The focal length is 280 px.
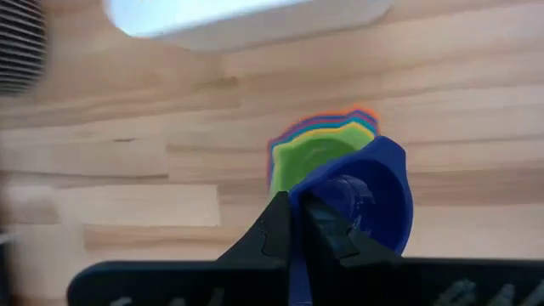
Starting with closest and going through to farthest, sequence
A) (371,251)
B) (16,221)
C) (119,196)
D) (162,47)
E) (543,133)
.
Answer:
(371,251) < (543,133) < (162,47) < (119,196) < (16,221)

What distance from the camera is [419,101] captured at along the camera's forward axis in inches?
8.24

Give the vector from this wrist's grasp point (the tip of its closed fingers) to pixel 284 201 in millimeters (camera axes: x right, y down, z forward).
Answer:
(-6, -3, -16)

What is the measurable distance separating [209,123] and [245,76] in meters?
0.06

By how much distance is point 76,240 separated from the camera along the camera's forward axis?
321 mm

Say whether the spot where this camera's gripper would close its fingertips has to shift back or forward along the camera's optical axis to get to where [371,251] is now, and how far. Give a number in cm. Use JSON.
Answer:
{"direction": "back", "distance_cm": 4.6}

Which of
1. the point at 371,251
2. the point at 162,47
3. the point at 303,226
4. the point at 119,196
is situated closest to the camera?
the point at 371,251

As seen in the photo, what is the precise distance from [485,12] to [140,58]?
0.29 meters

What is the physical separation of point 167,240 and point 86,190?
0.11 meters

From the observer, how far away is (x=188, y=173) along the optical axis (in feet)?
0.89

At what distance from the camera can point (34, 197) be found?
1.090 feet

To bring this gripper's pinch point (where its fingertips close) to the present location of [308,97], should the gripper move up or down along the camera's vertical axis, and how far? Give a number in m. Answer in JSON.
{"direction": "up", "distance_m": 0.067}

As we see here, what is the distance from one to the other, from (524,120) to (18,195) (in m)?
0.52

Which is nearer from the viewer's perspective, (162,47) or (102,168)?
(162,47)

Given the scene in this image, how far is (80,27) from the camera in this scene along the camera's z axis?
0.29 meters

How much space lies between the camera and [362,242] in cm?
6.7

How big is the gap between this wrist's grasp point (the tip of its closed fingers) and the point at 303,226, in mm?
19

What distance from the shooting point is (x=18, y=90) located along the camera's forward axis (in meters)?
0.30

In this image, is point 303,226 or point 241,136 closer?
point 303,226

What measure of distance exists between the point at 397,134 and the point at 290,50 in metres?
0.11

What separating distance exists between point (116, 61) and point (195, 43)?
10.4cm

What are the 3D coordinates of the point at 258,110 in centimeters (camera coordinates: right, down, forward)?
(-1.0, -3.9, 24.5)

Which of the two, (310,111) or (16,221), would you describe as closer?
(310,111)

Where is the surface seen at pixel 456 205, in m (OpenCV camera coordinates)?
(0.143, 0.038, 0.210)

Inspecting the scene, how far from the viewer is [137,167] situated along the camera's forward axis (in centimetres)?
28.7

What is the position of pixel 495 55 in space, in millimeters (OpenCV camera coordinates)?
(159, -70, 193)

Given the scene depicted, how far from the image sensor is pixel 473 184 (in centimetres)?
20.5
